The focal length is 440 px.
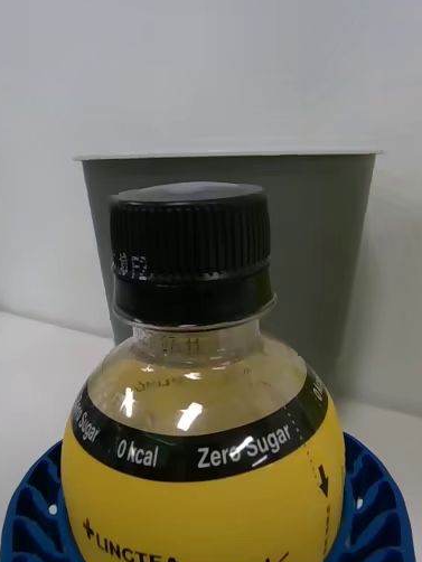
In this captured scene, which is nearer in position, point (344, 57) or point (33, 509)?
point (33, 509)

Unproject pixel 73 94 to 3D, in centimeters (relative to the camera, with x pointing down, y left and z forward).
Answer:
(-21.1, 15.6, 49.5)

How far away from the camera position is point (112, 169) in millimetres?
246

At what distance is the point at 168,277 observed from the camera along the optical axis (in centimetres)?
9.1

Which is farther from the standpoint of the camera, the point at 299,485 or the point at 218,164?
the point at 218,164

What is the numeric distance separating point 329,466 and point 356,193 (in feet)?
0.649

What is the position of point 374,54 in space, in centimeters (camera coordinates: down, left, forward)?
(-17.5, -12.6, 33.9)

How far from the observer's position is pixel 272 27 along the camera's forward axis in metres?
0.369

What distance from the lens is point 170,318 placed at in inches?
3.70

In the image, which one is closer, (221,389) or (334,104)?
(221,389)

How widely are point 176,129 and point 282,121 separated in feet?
0.370

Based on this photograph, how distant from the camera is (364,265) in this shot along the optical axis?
0.393m

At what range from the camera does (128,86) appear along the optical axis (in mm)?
456

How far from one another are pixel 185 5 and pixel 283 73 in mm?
116

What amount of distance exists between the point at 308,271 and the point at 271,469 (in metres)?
0.179

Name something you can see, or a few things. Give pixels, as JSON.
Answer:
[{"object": "bottle", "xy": [231, 251]}]

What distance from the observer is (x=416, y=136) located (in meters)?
0.342

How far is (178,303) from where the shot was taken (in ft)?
0.304
